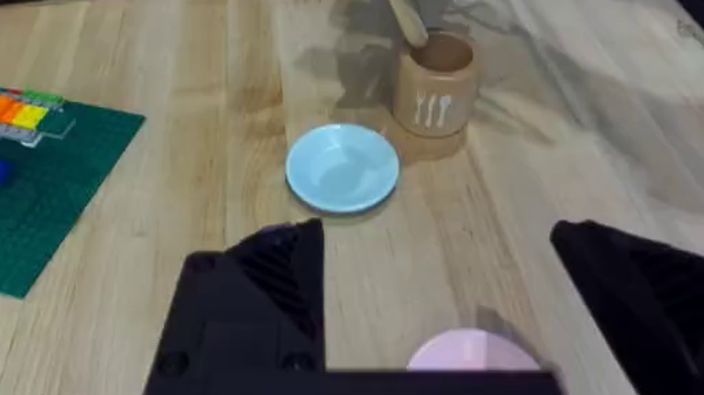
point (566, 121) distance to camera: 39.6 centimeters
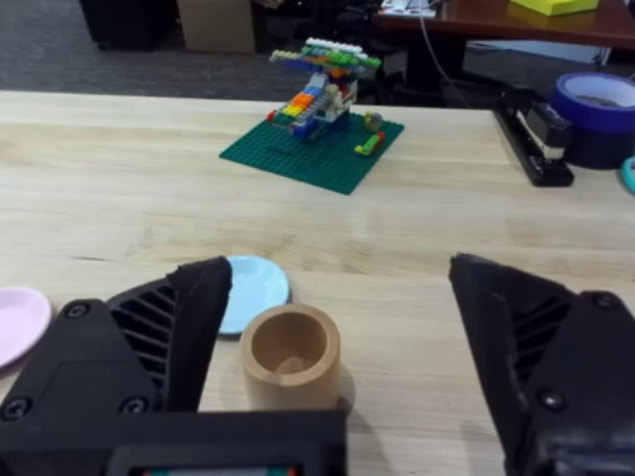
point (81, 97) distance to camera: 66.6 centimeters
